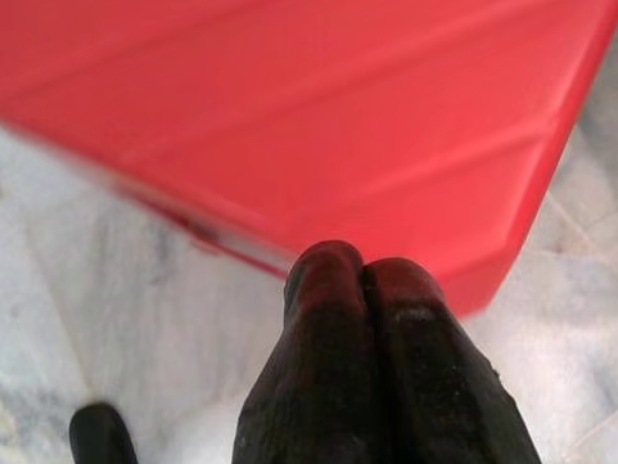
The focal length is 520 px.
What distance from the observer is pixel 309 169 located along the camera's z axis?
20.9cm

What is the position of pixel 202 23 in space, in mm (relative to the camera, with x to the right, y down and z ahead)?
(-45, -87, 223)

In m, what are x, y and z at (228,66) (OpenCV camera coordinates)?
(-0.034, -0.068, 0.219)

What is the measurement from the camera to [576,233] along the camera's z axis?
2.029 feet

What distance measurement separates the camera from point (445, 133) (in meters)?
0.203

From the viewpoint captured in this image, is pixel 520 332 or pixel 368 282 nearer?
pixel 368 282

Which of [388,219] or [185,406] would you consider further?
[185,406]

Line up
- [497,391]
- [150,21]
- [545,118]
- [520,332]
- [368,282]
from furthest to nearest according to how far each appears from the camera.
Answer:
[520,332]
[150,21]
[545,118]
[368,282]
[497,391]

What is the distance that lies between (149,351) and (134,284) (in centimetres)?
8.9

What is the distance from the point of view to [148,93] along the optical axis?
22.4cm

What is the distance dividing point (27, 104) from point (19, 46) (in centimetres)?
2.6

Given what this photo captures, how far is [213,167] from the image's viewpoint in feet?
0.707

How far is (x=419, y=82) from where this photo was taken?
0.679 feet

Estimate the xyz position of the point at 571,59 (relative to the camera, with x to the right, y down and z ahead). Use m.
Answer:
(0.104, -0.068, 0.200)

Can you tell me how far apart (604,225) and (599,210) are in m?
0.020

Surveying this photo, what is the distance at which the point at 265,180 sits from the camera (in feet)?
0.693

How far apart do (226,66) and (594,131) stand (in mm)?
572

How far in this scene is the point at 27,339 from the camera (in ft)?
2.284

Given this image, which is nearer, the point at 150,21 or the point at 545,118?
the point at 545,118

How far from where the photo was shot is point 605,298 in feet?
1.983

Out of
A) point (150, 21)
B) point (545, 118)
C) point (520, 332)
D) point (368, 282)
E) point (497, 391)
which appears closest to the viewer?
point (497, 391)

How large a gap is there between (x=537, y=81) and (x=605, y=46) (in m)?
0.034
